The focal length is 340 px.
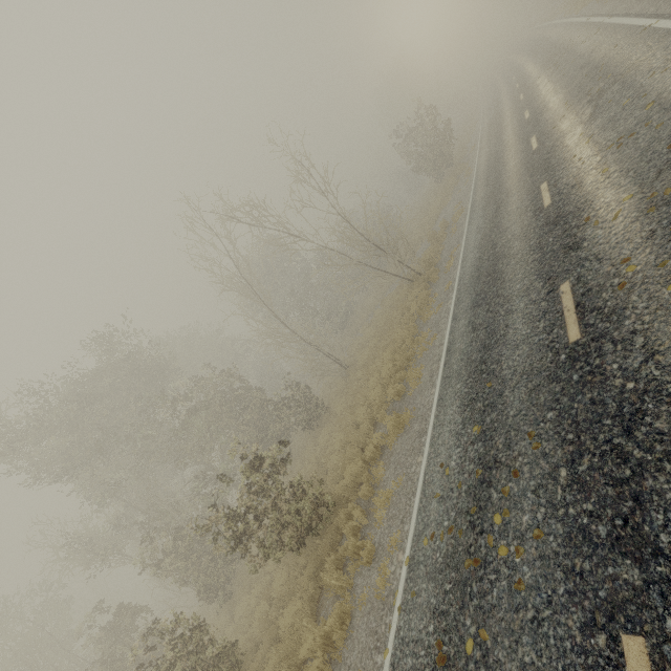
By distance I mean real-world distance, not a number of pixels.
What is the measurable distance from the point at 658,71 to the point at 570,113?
3434 millimetres

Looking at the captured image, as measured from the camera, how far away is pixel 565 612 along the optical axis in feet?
10.4

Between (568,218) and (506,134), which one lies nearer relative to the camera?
(568,218)

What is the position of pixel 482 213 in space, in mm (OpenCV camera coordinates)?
(5797, -4807, 13203)

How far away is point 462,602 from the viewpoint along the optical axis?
4.26 m

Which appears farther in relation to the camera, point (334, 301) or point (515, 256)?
point (334, 301)

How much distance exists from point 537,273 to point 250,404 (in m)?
16.5

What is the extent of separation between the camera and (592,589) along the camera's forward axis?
3074 millimetres

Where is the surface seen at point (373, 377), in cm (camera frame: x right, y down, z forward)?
(147, 164, 1293)

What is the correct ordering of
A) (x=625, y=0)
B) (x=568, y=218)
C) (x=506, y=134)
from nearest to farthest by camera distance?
(x=568, y=218), (x=625, y=0), (x=506, y=134)

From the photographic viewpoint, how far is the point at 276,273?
2838cm

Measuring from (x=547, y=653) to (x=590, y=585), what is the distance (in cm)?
75

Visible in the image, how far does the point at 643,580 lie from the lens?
2799 millimetres

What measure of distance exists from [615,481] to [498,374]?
2946 mm

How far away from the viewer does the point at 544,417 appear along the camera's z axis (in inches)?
185

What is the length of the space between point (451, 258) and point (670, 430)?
38.1 feet

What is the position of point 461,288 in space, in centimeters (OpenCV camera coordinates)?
(404, -149, 1073)

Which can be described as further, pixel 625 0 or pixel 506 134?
pixel 506 134

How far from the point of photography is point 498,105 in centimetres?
2520

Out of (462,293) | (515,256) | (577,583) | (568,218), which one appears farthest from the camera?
(462,293)

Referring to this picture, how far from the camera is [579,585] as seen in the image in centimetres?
319

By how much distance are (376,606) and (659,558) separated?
4926 mm
